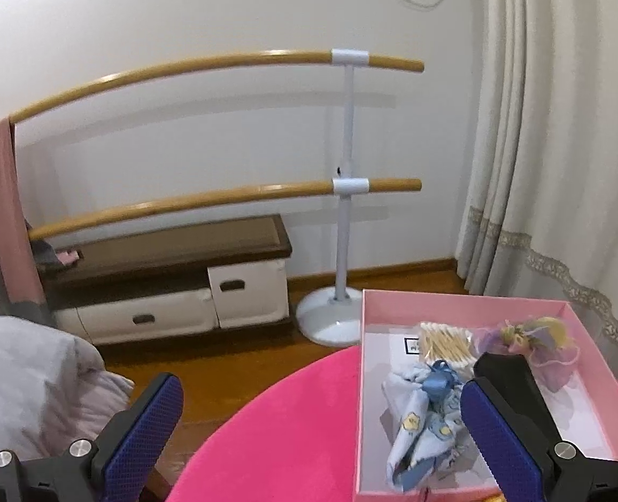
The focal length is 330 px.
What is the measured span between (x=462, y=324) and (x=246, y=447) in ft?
0.891

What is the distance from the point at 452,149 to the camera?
1.520 meters

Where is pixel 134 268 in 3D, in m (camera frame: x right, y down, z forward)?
(-0.645, 0.056, 1.137)

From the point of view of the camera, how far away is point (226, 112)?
1.227 meters

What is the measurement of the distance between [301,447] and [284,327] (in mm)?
1267

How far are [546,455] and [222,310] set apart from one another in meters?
1.314

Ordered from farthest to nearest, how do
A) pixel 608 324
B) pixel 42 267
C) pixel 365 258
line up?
pixel 365 258 → pixel 42 267 → pixel 608 324

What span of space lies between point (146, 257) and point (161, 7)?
38.51 inches

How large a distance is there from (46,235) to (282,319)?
103.6cm

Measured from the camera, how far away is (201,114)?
1209 mm

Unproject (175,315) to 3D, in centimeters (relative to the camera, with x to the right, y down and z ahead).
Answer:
(-52.8, 24.8, 124.6)

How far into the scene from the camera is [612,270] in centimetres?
79.0

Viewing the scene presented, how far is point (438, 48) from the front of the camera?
4.029 ft

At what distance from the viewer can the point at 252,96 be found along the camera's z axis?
121.5 centimetres

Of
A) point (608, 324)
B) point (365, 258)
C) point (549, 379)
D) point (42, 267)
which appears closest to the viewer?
point (549, 379)

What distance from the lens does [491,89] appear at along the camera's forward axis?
116.1 cm

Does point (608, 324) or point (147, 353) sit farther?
point (147, 353)

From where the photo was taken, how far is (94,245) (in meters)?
1.321

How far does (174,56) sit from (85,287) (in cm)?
94.3

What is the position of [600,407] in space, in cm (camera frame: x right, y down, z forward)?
(29.9, 15.4, 22.1)

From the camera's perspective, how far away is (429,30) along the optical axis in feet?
3.853

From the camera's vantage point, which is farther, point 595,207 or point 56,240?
point 56,240

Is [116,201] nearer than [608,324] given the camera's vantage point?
No
